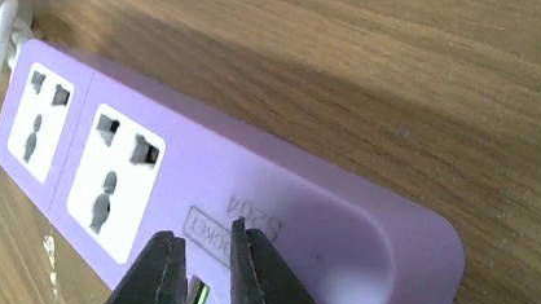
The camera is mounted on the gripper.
Operator: Relative to the gripper, how far over to the left or right is the lilac plastic socket block? Use inches.
Robot: 1.1 in to the right
Operator: Say the depth of the lilac plastic socket block. Use inches.
Robot: 3.2 in
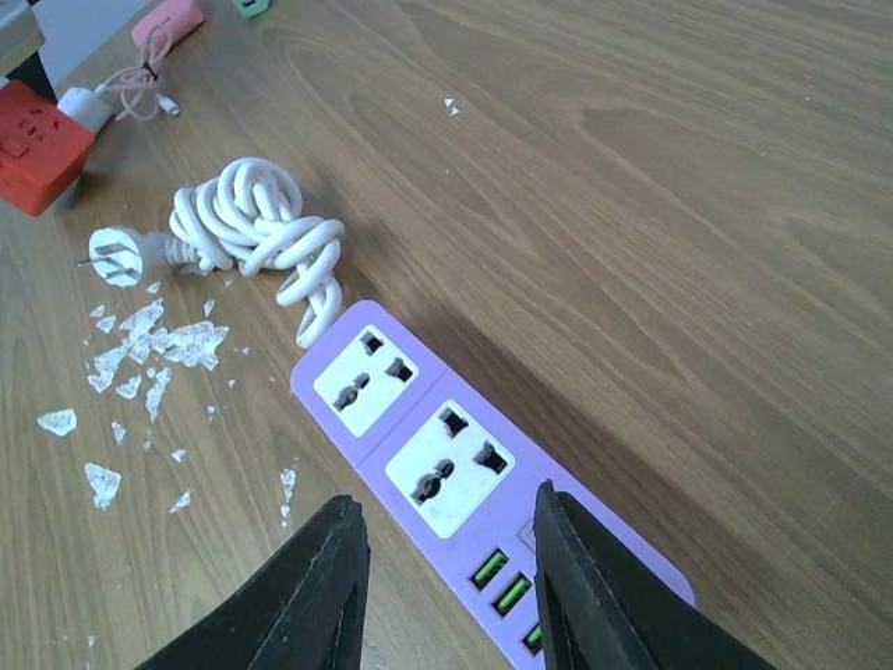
Operator: Relative to the gripper, how far over to the left or right is the lilac plastic socket block? Use inches.
Robot: 0.6 in to the right
Operator: Say the depth of the red plug at (45,147). Use inches.
Robot: 15.0 in
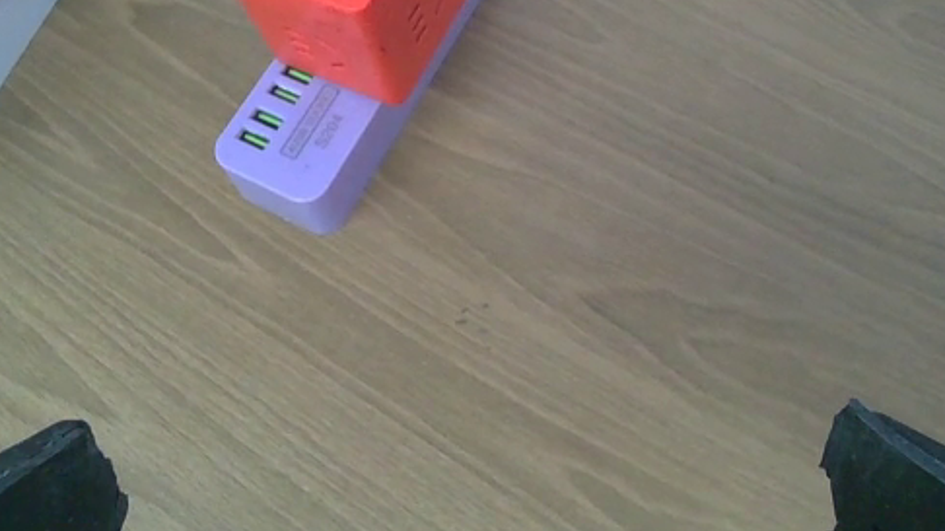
Operator: Relative to the gripper, how far over to the left or right is the red cube adapter at (362,22)? Use inches.
Robot: 1.3 in to the left
Operator: Say the depth of the red cube adapter at (362,22). Use inches.
Robot: 9.2 in
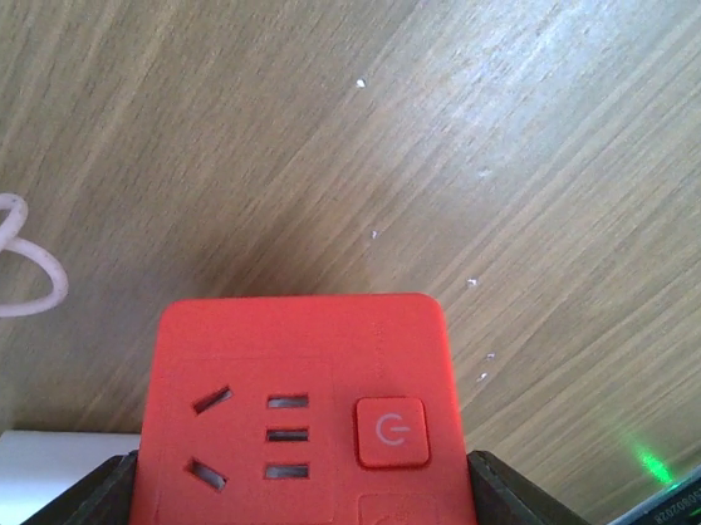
Operator: Say the depth of the red square plastic socket block at (302,477). Use inches.
Robot: 3.3 in
